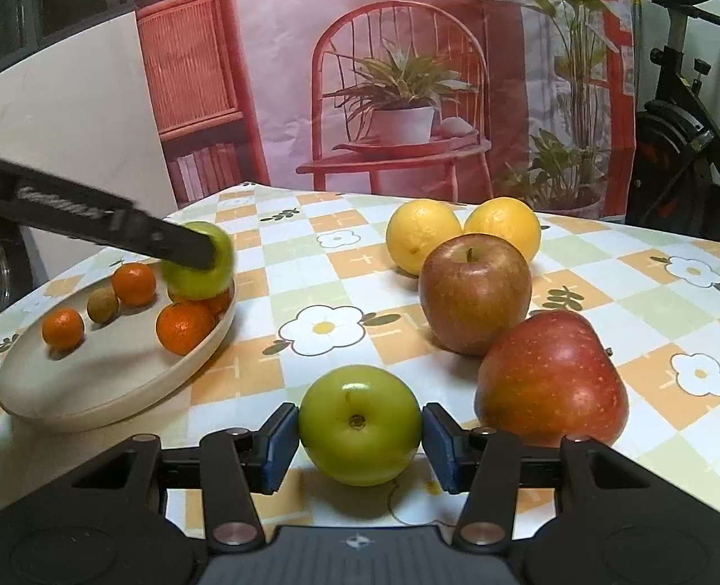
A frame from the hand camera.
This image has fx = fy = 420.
Prompt: How far away from the viewer does the small brownish fruit near 104,304 sit?
Response: around 11.6 inches

Prompt: how far is it the small brownish fruit near 104,304 to the spot at 643,330
Response: around 15.4 inches

Prompt: Along the viewing direction, how far away is the checked tablecloth near 643,298?
Response: around 9.7 inches

Prompt: Work out how far the spot at 539,431 is from the camera's viewpoint.
Response: around 4.9 inches

Prompt: The spot at 59,6 — depth?
Response: around 34.3 inches

